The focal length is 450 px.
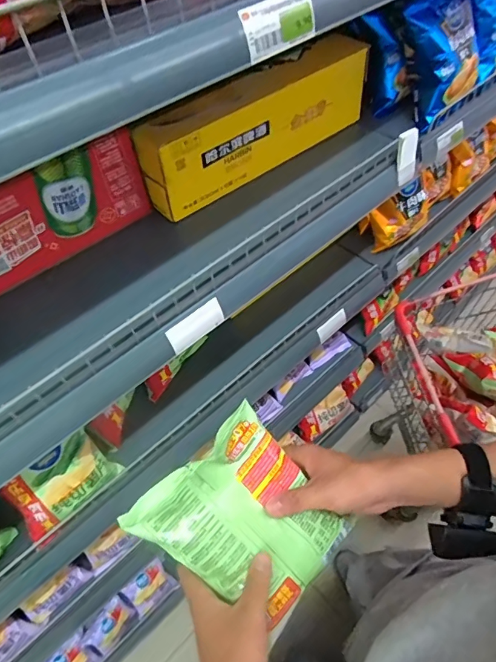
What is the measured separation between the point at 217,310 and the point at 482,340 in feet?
2.164

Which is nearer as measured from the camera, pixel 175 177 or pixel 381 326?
pixel 175 177

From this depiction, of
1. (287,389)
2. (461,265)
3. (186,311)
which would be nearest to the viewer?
(186,311)

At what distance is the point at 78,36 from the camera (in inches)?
11.88

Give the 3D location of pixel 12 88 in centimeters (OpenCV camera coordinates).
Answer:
(-15.5, -16.0, 29.2)

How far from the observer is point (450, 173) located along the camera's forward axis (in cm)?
99.7

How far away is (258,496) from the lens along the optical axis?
0.427 metres

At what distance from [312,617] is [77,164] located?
123.2cm

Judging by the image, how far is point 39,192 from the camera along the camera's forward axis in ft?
1.772

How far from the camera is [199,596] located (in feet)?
1.367

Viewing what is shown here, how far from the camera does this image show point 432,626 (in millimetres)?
343

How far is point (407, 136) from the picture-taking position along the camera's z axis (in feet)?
2.174

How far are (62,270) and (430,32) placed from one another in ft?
2.165

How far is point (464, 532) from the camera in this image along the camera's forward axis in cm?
44.1

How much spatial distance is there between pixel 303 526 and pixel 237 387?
1.335 ft

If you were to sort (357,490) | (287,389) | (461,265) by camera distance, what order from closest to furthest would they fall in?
(357,490), (287,389), (461,265)

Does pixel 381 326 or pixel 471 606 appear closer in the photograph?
pixel 471 606

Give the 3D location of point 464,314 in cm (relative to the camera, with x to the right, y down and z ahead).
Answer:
(51.7, -4.0, 105.6)

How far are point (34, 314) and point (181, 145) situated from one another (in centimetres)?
34.5

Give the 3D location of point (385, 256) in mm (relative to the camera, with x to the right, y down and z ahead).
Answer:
(295, -161, 953)

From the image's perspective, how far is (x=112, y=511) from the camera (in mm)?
752

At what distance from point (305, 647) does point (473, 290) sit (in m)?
0.982

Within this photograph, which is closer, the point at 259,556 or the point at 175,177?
the point at 259,556
